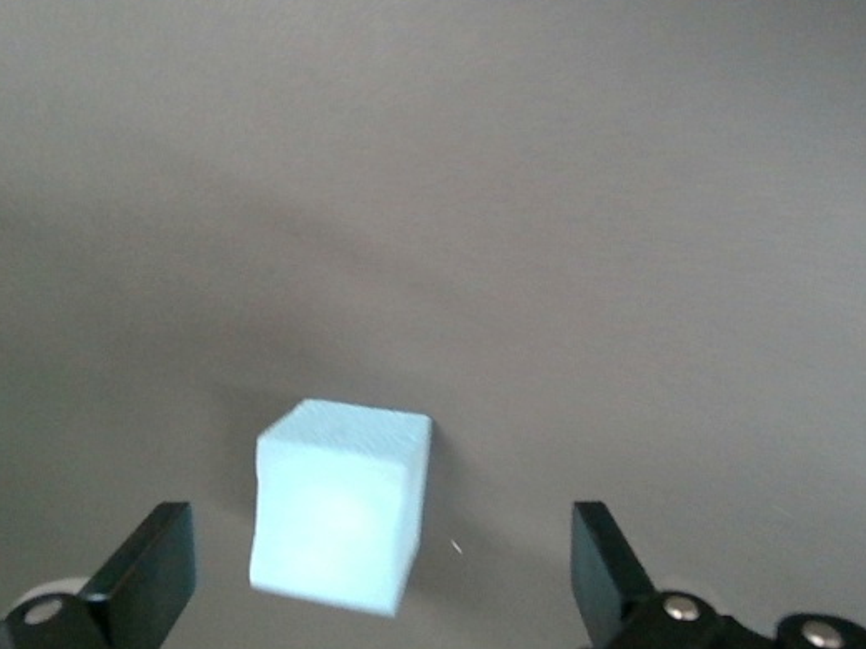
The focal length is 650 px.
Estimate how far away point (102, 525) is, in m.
0.330
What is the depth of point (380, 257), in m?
0.290
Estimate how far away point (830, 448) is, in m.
0.272
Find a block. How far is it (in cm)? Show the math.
Position in the image: (340, 505)
Edge pixels: (324, 603), (349, 405)
Span in the image = √((349 − 324)² + (603 − 405)²) = 200 px
True span ≈ 8.2 cm
Distance = focal length × true span ÷ span in the image = 650 × 8.2 ÷ 200 = 26.6 cm
